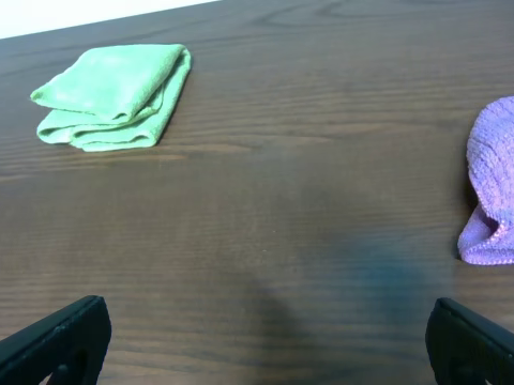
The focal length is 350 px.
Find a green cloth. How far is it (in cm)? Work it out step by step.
Location: (110, 97)
Edges: (39, 103), (179, 93)
Size in pixels = sqrt((179 - 39)**2 + (103 - 93)**2) = 140 px
Real size ~ 14.6 cm
Distance from the camera = focal length * real size / size in pixels = 350 * 14.6 / 140 = 36.5 cm
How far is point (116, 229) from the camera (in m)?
0.278
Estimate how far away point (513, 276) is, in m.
0.206
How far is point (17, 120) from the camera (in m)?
0.409
